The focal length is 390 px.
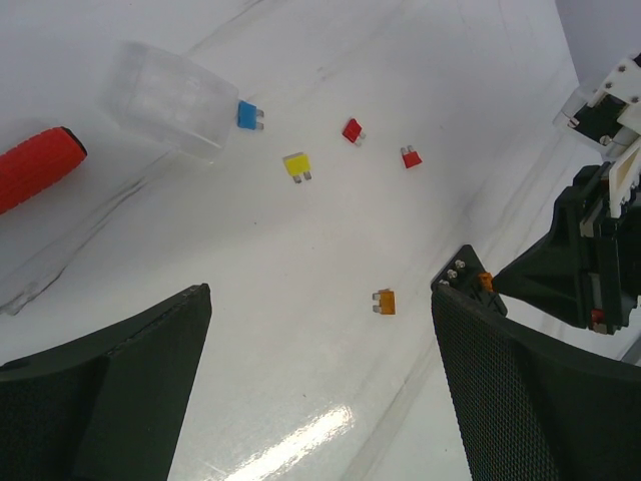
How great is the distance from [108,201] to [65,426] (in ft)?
0.564

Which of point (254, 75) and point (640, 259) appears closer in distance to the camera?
point (640, 259)

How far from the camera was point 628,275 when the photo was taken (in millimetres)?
236

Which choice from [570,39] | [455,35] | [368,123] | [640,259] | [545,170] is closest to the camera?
[640,259]

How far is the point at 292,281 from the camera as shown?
27.6cm

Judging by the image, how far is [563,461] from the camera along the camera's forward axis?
62 millimetres

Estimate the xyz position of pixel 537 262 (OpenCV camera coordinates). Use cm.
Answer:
(16.3, 1.5, 29.2)

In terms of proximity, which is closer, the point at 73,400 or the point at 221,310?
the point at 73,400

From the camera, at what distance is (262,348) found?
0.257m

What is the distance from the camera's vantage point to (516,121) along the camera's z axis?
0.472 metres

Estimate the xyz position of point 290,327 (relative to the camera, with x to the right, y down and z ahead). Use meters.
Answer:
(-0.020, 0.058, 0.270)

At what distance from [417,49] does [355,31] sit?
7.9 cm

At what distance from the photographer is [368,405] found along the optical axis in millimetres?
293

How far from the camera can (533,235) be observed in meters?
0.451

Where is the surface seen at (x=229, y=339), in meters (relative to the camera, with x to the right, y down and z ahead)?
(-0.057, 0.061, 0.246)

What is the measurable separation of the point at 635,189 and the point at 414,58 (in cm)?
23.7

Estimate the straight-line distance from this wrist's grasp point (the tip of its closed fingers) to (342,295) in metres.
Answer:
0.150

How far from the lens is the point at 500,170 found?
43.6 cm

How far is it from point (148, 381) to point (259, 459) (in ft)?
0.553

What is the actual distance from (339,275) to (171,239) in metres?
0.123

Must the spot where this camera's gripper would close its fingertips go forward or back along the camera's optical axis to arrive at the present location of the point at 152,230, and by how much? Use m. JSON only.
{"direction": "forward", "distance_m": 0.082}

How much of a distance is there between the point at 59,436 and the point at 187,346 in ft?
0.190

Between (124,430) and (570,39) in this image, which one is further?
(570,39)

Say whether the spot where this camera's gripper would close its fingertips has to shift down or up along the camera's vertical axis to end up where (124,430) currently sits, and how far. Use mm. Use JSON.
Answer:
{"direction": "down", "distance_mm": 28}

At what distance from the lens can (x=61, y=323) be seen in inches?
7.92

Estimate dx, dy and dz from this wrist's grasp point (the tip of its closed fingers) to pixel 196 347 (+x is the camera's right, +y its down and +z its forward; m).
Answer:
(-0.038, 0.020, -0.009)

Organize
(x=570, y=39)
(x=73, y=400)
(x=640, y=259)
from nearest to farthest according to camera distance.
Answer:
(x=73, y=400), (x=640, y=259), (x=570, y=39)
